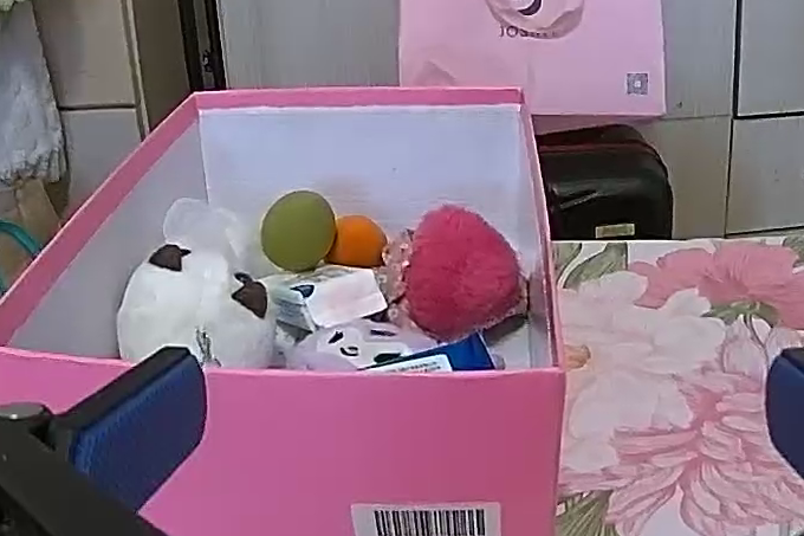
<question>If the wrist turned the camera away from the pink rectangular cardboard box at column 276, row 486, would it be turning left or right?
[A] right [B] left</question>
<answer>[A] right</answer>
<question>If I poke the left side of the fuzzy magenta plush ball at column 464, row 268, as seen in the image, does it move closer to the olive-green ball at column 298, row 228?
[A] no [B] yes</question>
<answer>[A] no</answer>
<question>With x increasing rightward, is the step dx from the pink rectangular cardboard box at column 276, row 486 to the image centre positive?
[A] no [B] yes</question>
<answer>[B] yes</answer>
